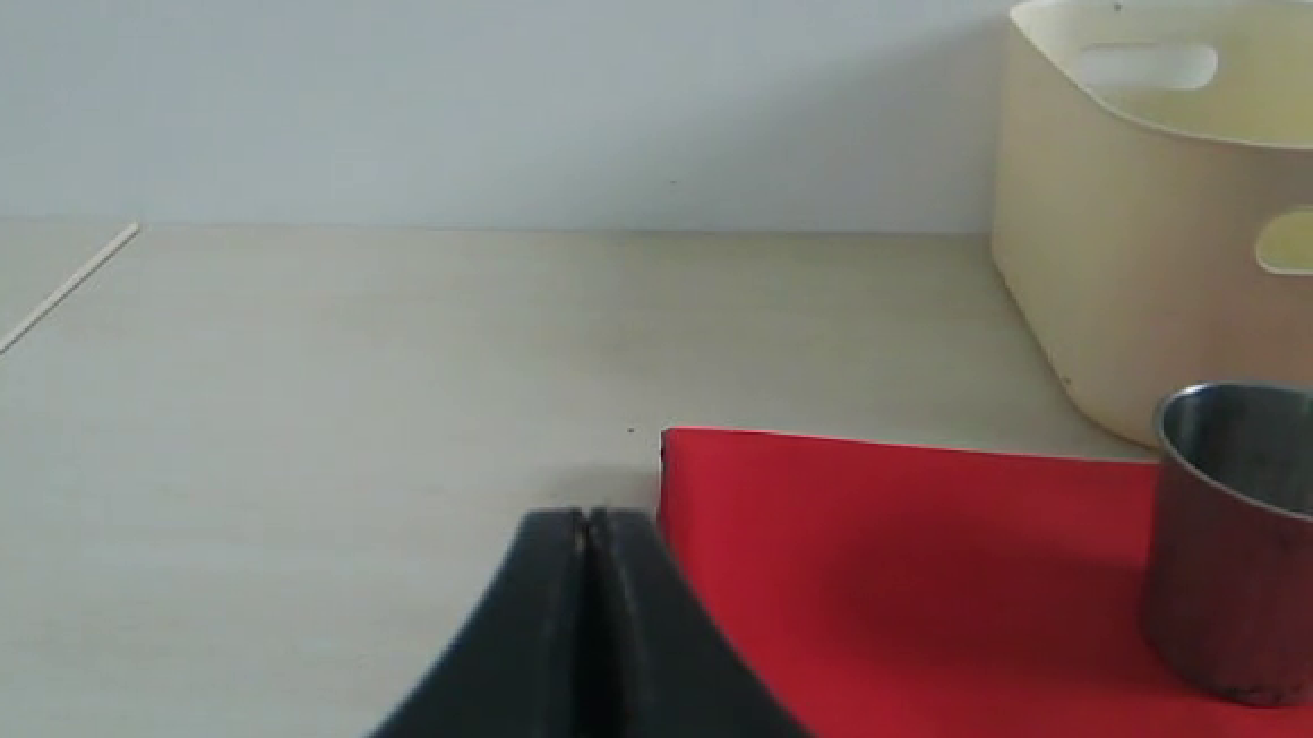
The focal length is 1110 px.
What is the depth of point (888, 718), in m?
0.349
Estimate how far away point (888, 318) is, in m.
0.599
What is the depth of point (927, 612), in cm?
39.2
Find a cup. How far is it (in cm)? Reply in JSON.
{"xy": [1234, 535], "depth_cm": 33.0}
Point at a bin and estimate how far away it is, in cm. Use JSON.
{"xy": [1157, 209], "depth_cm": 44.3}
